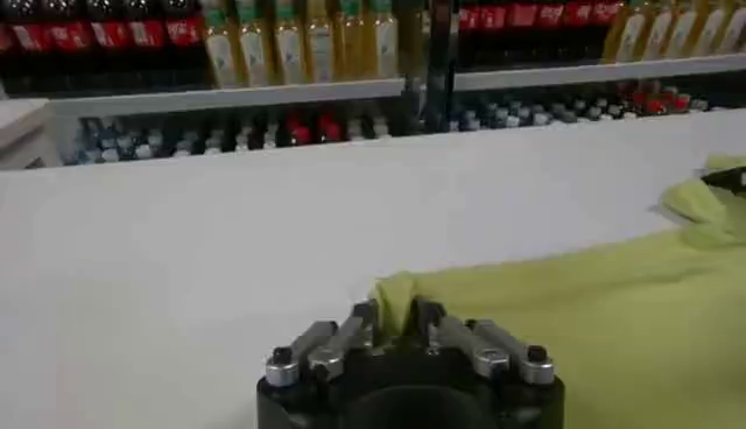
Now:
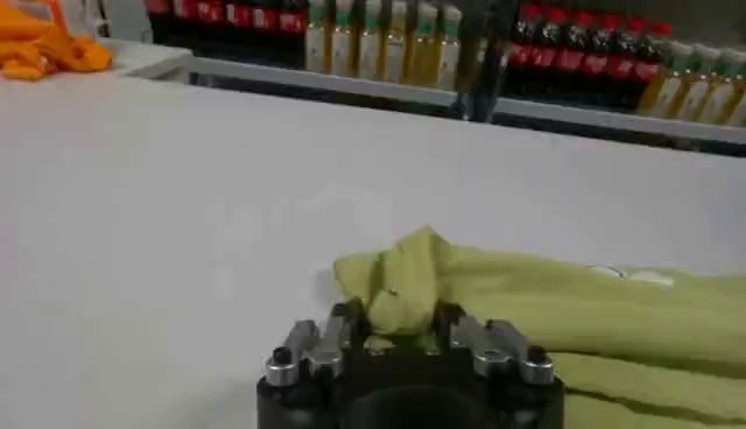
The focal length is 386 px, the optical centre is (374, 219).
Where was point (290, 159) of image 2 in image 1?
[206, 305]
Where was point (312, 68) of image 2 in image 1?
[225, 83]
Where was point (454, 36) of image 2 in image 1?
[387, 12]
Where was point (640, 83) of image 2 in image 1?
[602, 27]
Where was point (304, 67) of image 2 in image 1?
[216, 83]
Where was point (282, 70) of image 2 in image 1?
[187, 94]
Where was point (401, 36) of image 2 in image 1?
[325, 24]
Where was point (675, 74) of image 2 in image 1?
[636, 9]
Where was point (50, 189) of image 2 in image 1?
out of view
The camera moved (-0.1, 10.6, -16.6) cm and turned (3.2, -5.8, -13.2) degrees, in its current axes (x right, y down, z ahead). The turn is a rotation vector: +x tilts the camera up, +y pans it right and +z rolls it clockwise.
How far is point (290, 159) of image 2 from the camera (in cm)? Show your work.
Match in image 1: (206, 305)
Lens distortion: small
With the camera's turn undone = (206, 305) rotated by (-3.2, 5.8, 13.2) degrees = (232, 289)
Shift in y = 289 - 159 = 130 px
Pixels from centre = 289 - 219 = 70 px
Depth = (focal length * move down - pixels from centre * move ahead) / shift = (386 * 10.6 - 70 * (-16.6)) / 130 = (4091.6 - (-1162)) / 130 = 5253.6 / 130 = 40.4 cm
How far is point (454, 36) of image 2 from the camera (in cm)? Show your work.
Match in image 1: (387, 12)
Lens distortion: small
With the camera's turn undone = (387, 12) rotated by (-3.2, 5.8, 13.2) degrees = (469, 49)
Shift in x = 469 - 454 = 15 px
Pixels from centre = 469 - 374 = 95 px
Depth = (focal length * move right - pixels from centre * move ahead) / shift = (386 * (-0.1) - 95 * (-16.6)) / 15 = (-38.6 - (-1577)) / 15 = 1538.4 / 15 = 102.6 cm
